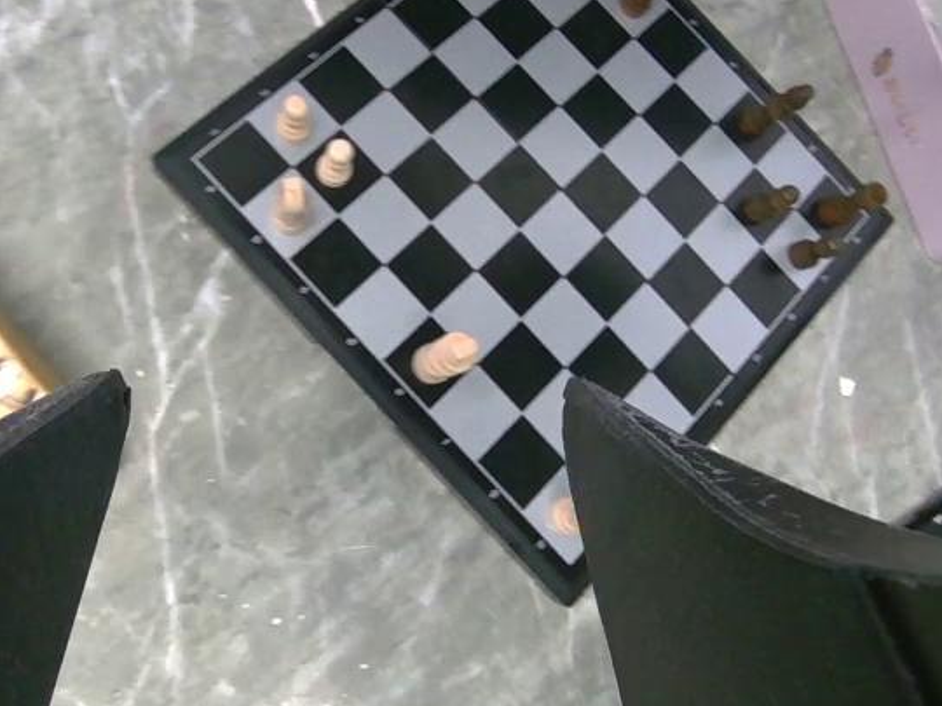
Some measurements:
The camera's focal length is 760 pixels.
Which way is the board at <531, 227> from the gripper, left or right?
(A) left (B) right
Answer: (B) right
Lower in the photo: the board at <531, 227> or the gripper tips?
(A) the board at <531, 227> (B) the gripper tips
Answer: (B) the gripper tips
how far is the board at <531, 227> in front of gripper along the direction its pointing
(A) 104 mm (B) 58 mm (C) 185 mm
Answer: (C) 185 mm
